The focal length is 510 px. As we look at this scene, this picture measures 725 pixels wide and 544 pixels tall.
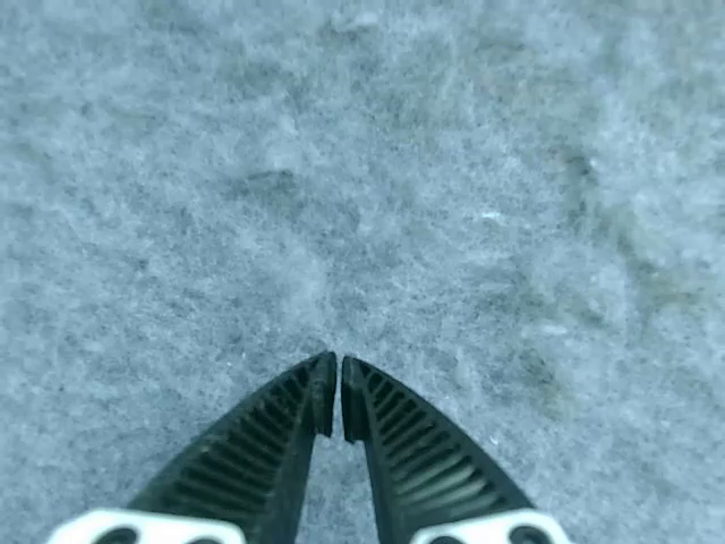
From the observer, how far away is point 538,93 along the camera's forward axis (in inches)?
5.52

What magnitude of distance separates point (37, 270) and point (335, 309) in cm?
8.2

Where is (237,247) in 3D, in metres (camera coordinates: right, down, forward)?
(-0.038, -0.007, 0.138)

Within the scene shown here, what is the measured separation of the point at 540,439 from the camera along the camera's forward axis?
12.8 cm

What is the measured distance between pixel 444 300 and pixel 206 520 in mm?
78

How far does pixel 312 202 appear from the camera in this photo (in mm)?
139

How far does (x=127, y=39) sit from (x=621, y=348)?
0.161 metres

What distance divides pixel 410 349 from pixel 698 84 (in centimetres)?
10.6

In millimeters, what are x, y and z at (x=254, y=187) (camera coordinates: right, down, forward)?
(-33, -23, 140)

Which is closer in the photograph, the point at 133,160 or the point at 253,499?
the point at 253,499

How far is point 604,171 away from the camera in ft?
0.448

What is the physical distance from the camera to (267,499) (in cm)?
8.2

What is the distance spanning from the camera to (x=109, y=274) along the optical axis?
0.453ft

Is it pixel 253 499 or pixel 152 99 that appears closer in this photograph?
pixel 253 499

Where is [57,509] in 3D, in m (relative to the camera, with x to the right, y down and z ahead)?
(-0.081, 0.060, 0.130)

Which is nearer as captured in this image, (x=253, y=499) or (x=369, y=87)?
(x=253, y=499)

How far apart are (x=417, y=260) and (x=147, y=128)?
0.084 meters

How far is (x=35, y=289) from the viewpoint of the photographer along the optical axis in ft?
0.453

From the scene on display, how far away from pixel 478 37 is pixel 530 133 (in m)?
0.031

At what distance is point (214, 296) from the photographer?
0.447 ft

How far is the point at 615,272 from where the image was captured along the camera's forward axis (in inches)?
5.23
